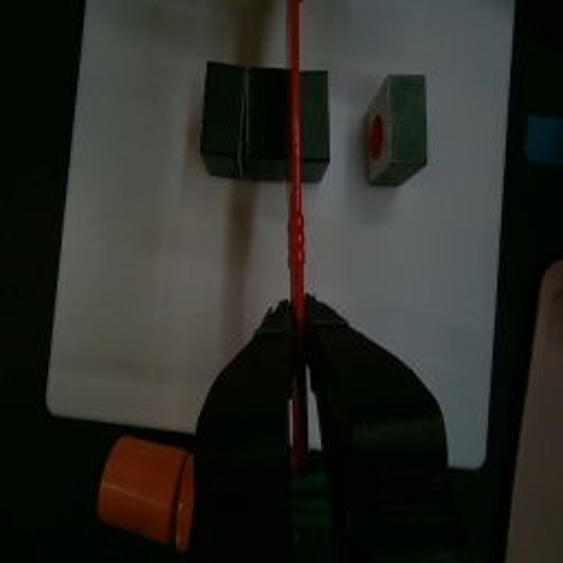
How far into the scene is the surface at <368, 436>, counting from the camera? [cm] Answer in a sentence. It's 7.1 centimeters away.
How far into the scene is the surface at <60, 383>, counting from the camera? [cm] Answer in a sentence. It's 19.5 centimeters away.
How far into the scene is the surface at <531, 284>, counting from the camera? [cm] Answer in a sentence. It's 21.5 centimeters away.
